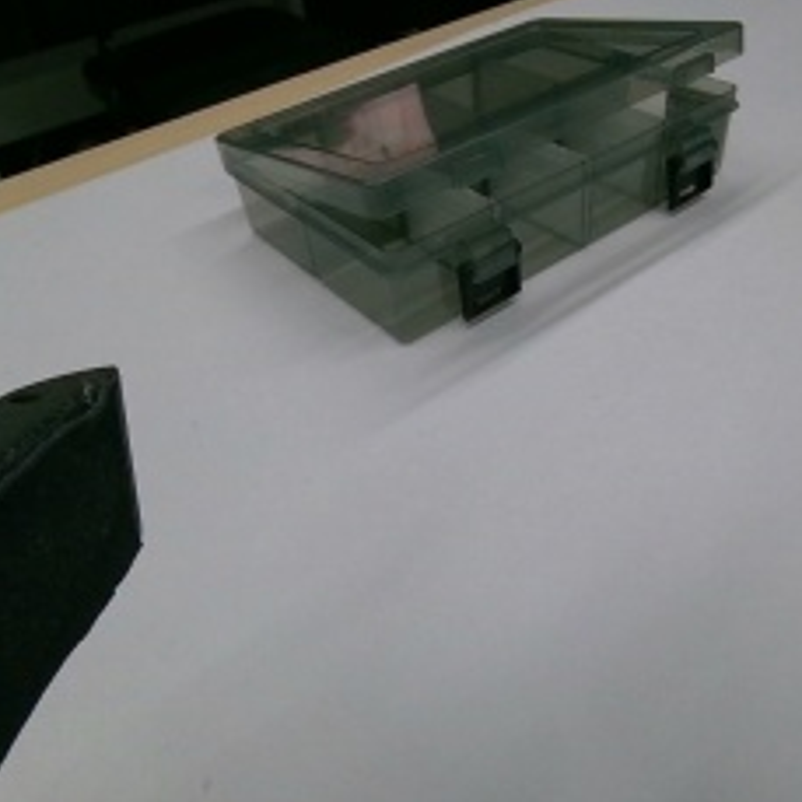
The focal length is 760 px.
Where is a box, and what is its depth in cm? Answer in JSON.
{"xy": [432, 180], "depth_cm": 26.9}
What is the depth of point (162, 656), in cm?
19.8
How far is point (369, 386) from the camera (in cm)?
27.1
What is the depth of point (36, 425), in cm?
7.8
